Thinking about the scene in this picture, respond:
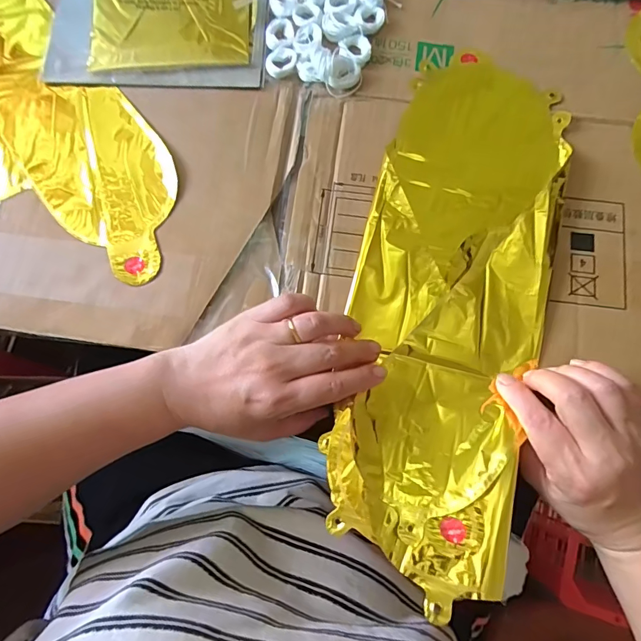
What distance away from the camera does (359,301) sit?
32.3 centimetres

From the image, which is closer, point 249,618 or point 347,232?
point 249,618

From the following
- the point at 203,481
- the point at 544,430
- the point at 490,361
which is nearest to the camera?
the point at 544,430

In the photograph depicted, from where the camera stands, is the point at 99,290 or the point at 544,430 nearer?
the point at 544,430

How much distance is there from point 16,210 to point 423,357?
361 millimetres

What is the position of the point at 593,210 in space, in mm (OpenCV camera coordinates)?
(224, -90, 333)

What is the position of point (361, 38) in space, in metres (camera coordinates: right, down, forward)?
(0.037, -0.254, 0.371)

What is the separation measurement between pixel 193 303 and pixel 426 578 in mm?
248

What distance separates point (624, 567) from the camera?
0.864ft

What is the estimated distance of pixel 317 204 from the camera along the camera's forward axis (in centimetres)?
34.4

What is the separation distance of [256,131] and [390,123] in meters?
0.117

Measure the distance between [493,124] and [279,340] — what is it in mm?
267

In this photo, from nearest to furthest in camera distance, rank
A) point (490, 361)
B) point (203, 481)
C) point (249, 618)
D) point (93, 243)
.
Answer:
point (249, 618), point (490, 361), point (93, 243), point (203, 481)

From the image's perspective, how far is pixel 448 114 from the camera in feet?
1.171

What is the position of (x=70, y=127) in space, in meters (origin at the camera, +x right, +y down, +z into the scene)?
(-0.223, -0.172, 0.374)

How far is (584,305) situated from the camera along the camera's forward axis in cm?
31.6

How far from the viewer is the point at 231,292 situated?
33.2 cm

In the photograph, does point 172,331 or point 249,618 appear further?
point 172,331

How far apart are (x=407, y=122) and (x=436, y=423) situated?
0.826ft

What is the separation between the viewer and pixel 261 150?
0.358m

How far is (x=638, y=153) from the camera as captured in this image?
0.341m

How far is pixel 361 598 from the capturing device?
296 mm

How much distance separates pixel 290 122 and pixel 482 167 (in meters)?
0.170
